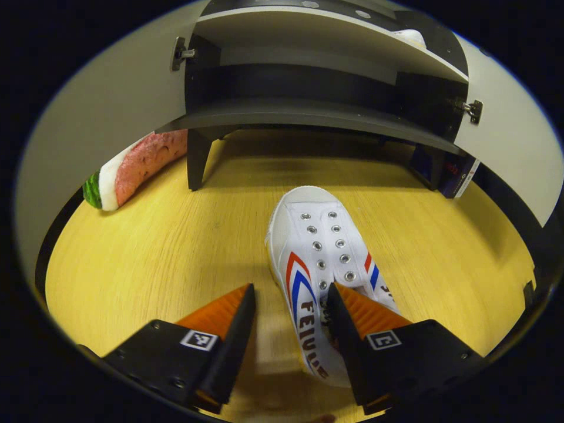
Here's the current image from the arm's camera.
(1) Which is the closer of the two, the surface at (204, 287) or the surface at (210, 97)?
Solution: the surface at (204, 287)
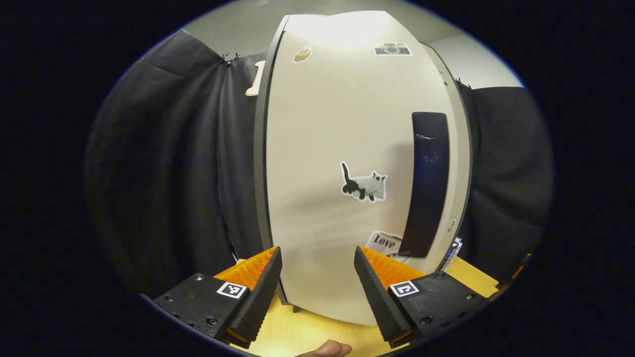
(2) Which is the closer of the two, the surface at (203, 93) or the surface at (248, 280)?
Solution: the surface at (248, 280)
